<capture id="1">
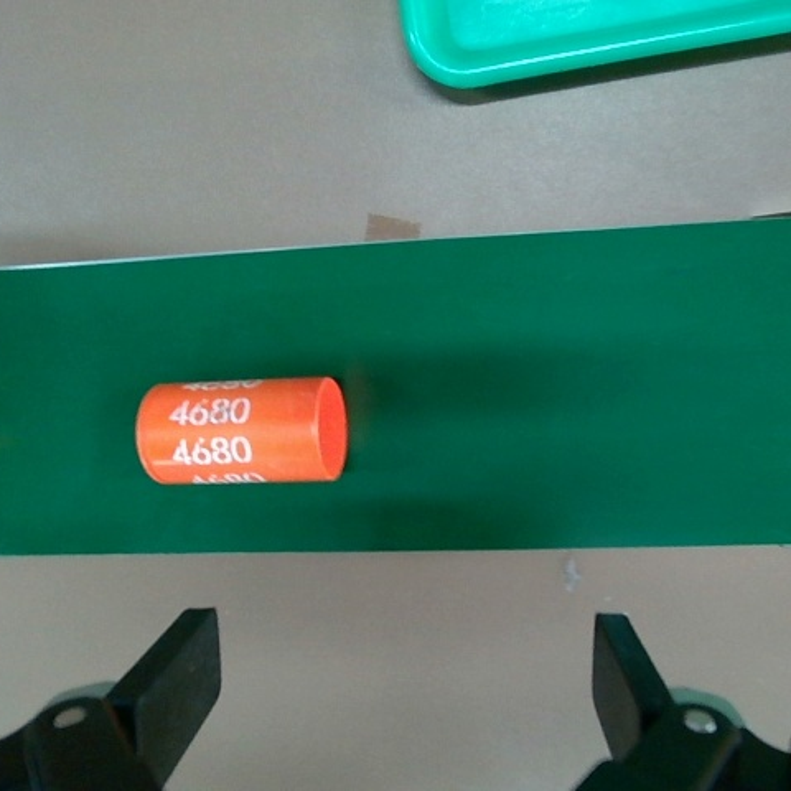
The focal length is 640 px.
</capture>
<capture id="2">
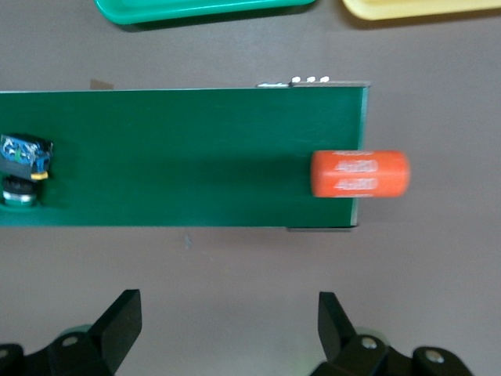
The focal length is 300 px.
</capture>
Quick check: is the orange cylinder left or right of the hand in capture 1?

left

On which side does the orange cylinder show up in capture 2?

right

